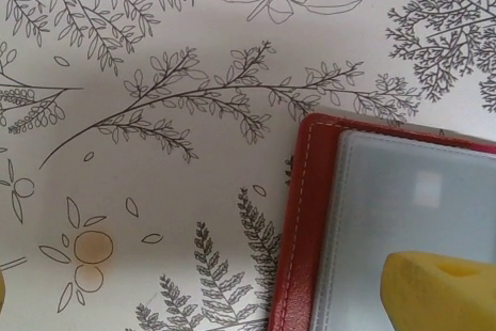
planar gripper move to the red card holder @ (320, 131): right by 3.7 centimetres and up by 0.8 centimetres
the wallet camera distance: 13.0 centimetres
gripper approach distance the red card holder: 5.1 centimetres
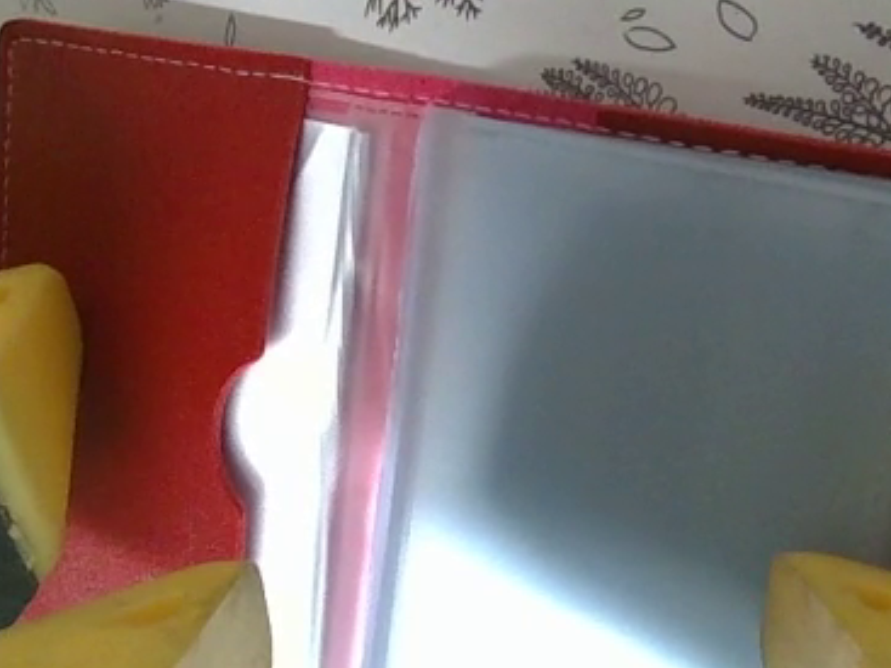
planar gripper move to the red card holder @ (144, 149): left by 5.3 centimetres and up by 2.6 centimetres
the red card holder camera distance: 13.7 centimetres
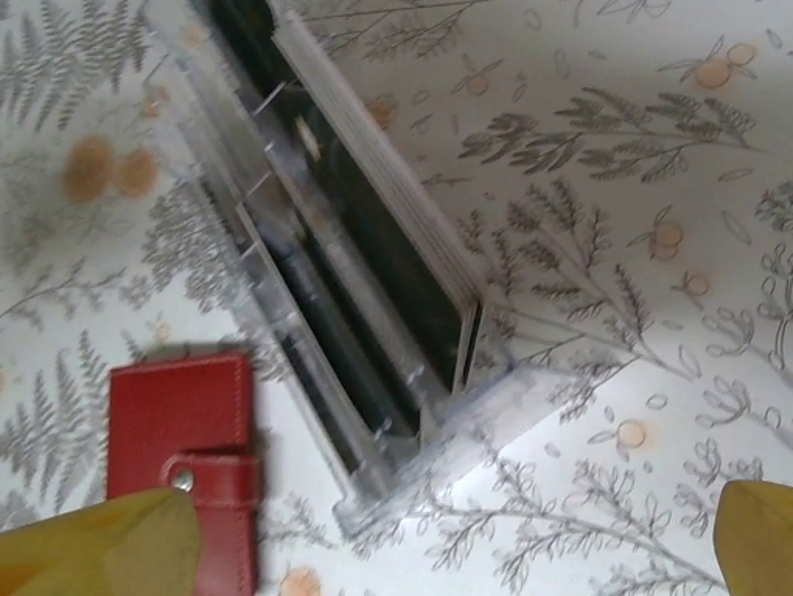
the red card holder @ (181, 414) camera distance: 26.0 centimetres
